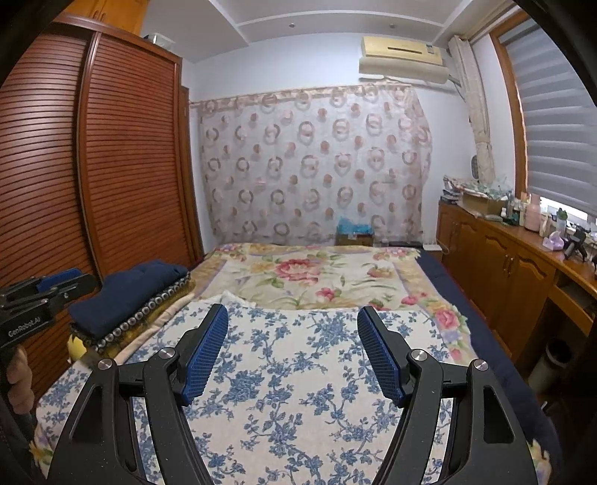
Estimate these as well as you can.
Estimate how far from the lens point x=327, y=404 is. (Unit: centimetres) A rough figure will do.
About 24 centimetres
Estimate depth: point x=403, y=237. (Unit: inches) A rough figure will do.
About 78 inches
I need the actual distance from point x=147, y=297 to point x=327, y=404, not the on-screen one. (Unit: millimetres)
About 365 millimetres
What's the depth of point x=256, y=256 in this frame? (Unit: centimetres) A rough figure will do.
About 145 centimetres
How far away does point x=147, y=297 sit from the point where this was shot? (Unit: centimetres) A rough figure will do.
About 37 centimetres
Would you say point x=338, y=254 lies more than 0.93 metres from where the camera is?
Yes
